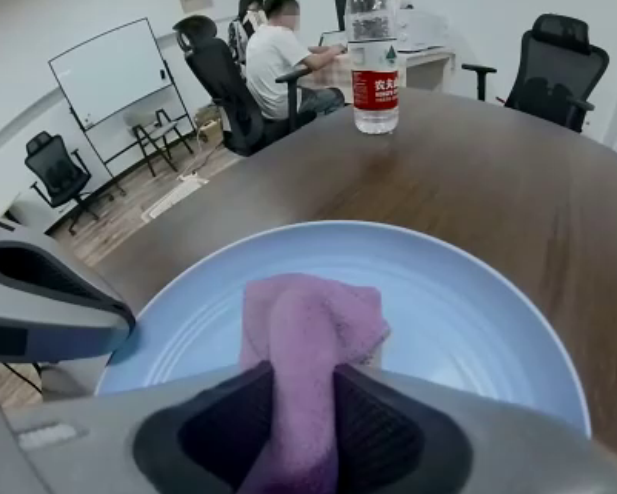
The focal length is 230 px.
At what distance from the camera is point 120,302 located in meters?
0.11

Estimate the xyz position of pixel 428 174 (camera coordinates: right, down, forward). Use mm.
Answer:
(131, -79, 235)

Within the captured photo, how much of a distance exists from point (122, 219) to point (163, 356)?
2620 millimetres

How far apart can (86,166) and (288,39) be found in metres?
2.93

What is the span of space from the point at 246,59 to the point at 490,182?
177.1cm

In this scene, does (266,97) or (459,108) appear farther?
(266,97)

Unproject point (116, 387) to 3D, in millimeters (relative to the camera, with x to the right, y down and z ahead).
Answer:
(-117, 85, 103)

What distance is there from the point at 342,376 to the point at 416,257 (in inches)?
3.26

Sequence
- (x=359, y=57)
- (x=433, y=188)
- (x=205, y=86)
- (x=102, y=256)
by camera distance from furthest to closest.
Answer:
(x=102, y=256), (x=205, y=86), (x=359, y=57), (x=433, y=188)

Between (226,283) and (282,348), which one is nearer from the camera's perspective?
(282,348)

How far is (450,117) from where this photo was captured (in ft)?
1.11

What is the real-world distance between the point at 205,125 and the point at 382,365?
3.72 meters

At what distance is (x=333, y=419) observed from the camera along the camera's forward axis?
0.09 meters

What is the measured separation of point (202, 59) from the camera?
104.8cm

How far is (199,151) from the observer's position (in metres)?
2.72

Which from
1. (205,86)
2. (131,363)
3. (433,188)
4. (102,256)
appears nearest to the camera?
(131,363)

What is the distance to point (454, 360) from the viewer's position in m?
0.11

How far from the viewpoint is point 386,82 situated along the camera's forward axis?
262 millimetres

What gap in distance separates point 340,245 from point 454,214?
0.12 metres

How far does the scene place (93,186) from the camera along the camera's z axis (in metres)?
2.36

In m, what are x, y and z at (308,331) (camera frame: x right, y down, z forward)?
(0.000, 0.040, 0.105)

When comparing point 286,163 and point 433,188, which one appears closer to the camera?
point 433,188

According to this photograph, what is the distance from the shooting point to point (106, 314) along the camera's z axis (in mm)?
97
